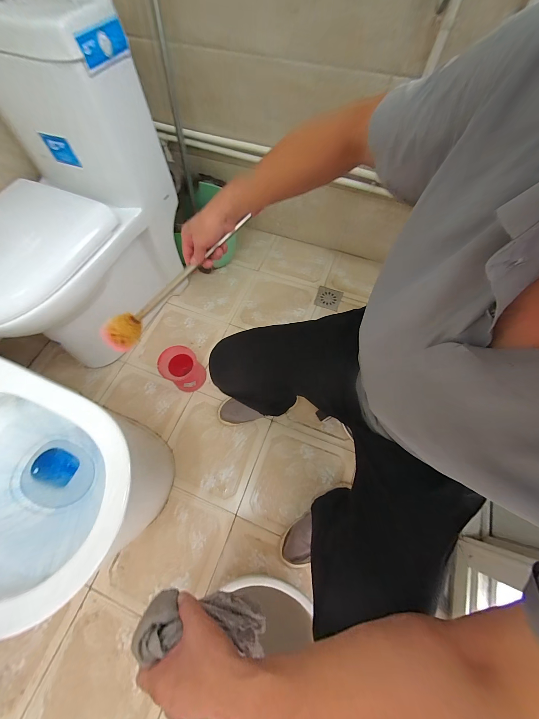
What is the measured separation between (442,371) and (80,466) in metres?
0.80

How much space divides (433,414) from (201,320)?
0.90 metres

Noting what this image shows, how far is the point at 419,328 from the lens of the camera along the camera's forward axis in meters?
0.29

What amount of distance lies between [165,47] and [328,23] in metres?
0.52

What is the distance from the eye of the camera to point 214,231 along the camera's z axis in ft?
1.52

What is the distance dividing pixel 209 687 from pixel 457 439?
35.3 cm

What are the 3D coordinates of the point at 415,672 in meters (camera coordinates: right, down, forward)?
(0.135, 0.290, 0.233)

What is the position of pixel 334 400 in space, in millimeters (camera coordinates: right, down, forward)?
(134, 84, 515)

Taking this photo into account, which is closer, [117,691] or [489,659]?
[489,659]

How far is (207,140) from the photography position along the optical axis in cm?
93.3

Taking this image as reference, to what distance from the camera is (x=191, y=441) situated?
2.752ft

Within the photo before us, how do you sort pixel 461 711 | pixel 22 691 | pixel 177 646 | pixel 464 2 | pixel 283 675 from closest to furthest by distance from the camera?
1. pixel 461 711
2. pixel 283 675
3. pixel 177 646
4. pixel 464 2
5. pixel 22 691

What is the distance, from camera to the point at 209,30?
2.313 ft

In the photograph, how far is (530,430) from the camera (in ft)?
0.69

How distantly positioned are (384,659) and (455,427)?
9.31 inches

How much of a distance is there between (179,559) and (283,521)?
12.02 inches

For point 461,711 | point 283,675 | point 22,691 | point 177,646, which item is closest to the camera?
point 461,711

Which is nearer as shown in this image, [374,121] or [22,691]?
[374,121]

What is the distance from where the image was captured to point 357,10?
575mm

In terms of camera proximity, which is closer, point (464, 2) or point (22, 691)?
point (464, 2)

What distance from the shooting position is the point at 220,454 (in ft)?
2.69

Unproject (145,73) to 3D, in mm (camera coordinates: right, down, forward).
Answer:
(-412, -948, 834)

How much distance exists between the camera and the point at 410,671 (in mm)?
234
